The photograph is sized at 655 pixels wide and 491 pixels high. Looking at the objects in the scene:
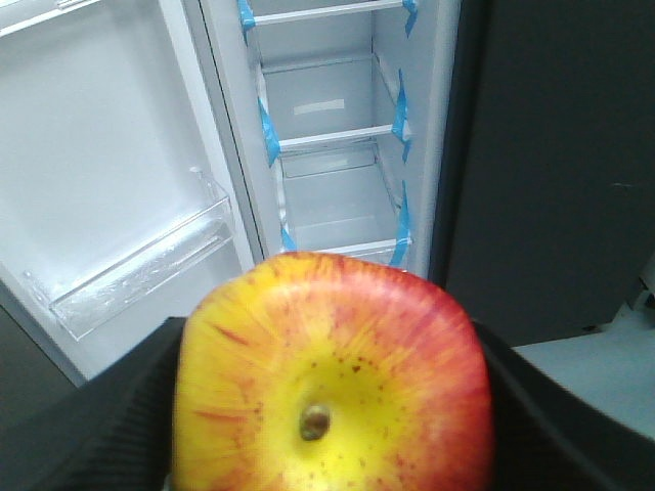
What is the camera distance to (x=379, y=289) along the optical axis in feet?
0.323

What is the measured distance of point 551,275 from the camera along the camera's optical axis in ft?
3.742

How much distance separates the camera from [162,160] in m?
0.701

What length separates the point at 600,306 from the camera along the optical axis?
4.149 feet

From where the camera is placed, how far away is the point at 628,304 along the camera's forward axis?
1.413 m

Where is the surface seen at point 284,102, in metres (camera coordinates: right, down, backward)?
(-0.111, -0.335, -1.324)

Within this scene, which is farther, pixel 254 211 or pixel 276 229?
pixel 276 229

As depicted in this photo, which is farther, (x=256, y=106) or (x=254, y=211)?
(x=256, y=106)

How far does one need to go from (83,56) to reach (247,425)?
22.98 inches

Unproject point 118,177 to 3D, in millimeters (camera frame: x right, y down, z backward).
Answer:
(-273, -69, -667)

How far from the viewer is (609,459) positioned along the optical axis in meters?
0.066

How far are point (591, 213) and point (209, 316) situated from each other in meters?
1.060

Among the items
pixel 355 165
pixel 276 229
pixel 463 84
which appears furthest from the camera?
pixel 355 165

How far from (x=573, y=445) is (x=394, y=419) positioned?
0.030 meters

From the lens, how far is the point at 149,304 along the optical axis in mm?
811

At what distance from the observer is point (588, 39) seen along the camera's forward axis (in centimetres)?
73.0

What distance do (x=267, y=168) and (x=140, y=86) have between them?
0.420 metres

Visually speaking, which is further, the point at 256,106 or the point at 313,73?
the point at 313,73

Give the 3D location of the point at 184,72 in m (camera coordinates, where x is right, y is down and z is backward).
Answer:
(-0.174, -0.194, -0.623)

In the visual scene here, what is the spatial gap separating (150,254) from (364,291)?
675 mm

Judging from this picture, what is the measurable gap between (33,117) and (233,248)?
1.272 ft

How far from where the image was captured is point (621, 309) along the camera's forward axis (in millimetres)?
1403

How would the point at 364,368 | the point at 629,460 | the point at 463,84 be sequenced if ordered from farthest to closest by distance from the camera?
the point at 463,84
the point at 364,368
the point at 629,460
